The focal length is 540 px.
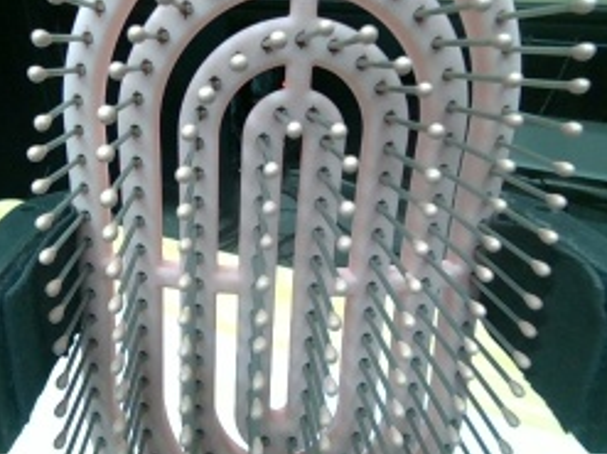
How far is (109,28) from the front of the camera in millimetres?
75

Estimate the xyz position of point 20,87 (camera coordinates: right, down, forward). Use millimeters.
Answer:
(-716, -356, 1266)

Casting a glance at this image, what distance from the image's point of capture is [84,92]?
7.6 centimetres

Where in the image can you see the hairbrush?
[293, 224]

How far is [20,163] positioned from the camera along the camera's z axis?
135.2 centimetres

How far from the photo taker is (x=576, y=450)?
26.2 centimetres

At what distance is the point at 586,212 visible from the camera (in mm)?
1846

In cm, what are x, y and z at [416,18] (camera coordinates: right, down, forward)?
(1.7, -3.1, 8.1)

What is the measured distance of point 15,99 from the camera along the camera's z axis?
126.7 cm

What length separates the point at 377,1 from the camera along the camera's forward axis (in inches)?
3.14

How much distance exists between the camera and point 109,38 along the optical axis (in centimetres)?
7.5
